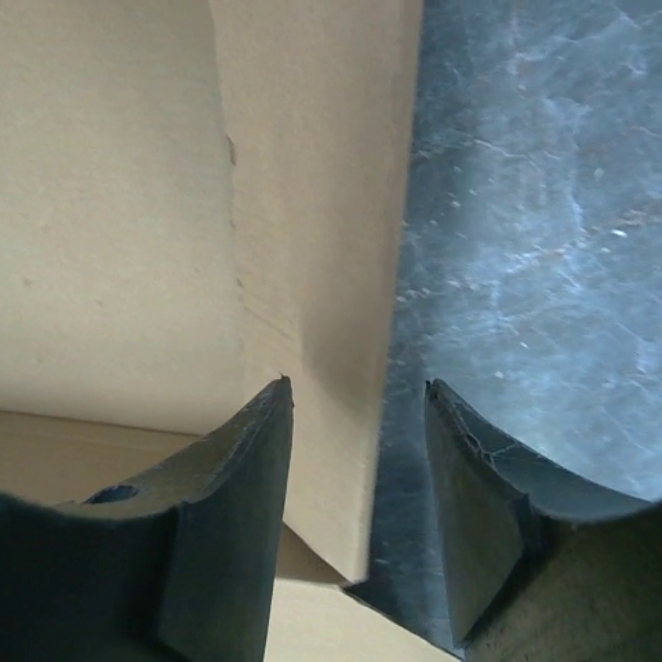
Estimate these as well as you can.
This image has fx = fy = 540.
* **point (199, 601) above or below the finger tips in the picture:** below
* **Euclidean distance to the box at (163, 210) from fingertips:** 10.0 cm
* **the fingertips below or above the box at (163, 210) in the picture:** below
